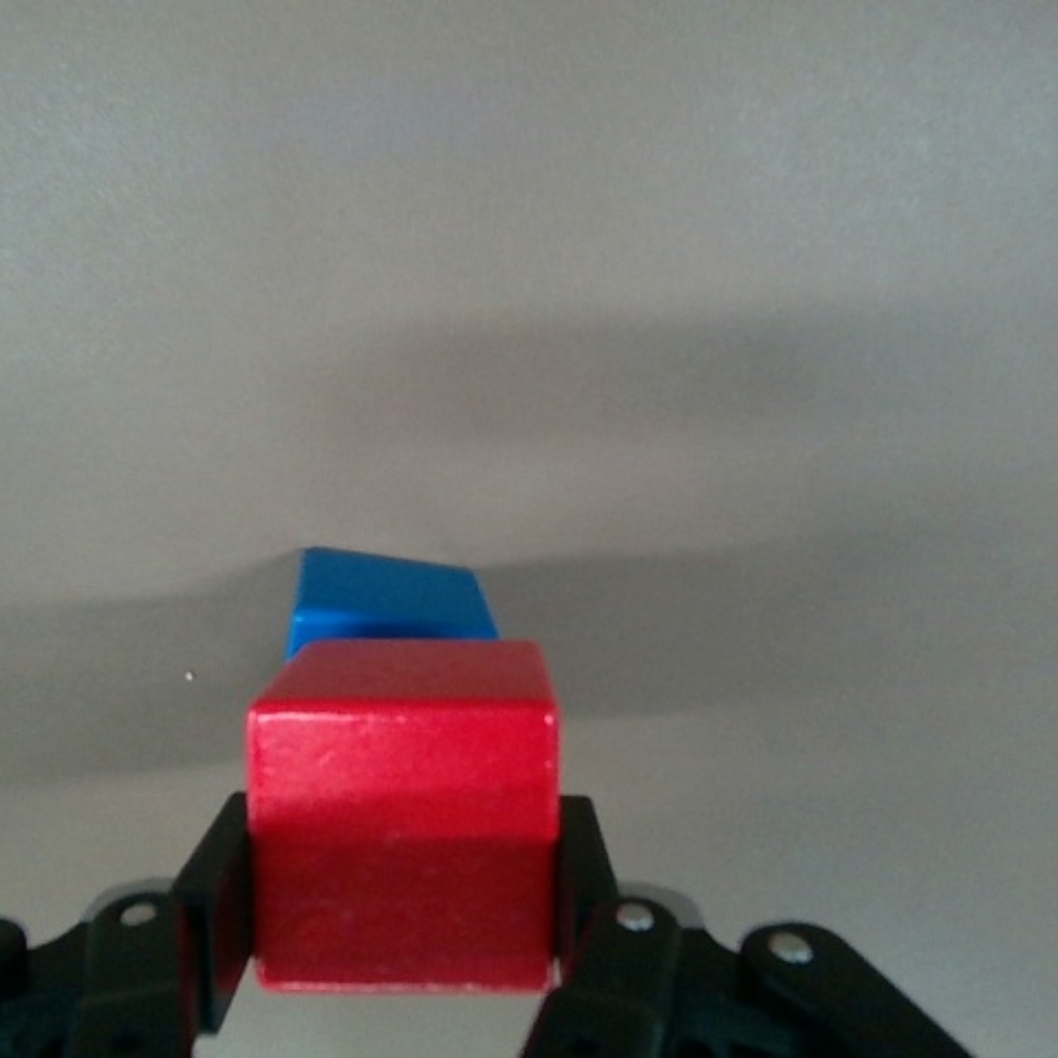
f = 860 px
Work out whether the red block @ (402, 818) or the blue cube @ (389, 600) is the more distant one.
blue cube
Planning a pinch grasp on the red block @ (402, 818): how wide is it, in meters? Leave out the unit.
0.051
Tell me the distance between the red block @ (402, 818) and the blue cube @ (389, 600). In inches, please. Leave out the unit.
3.2
